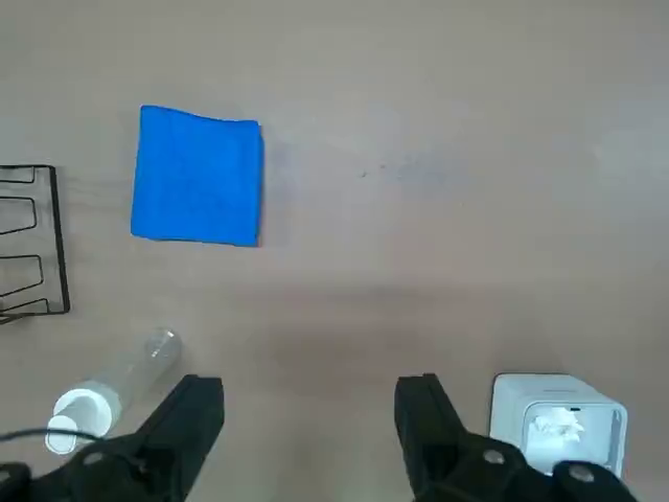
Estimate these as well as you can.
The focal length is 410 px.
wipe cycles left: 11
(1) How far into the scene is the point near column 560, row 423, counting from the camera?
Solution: 67.2 cm from the camera.
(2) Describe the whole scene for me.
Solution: The view looks down on a plain beige surface with a folded blue cloth at the upper left and part of a black wire rack at the left edge. A clear bottle with a white cap lies on its side at the lower left, and a white container with what looks like tissue in it sits at the lower right. Two black gripper fingers reach in from the bottom.
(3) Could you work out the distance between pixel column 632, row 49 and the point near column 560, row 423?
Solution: Roughly 60.6 cm in a straight line.
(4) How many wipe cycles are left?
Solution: There are 11 wipe cycles left.
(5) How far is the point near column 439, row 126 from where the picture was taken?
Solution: Depth: 62.1 cm.
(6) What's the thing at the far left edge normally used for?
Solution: Holding or drying items
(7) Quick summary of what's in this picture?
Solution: A gripper's two black fingers are over a beige surface with a folded blue cloth, a clear bottle, a black wire rack and a white container on it.
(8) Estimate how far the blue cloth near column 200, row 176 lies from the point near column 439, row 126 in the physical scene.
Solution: Best guess: 37.1 cm.
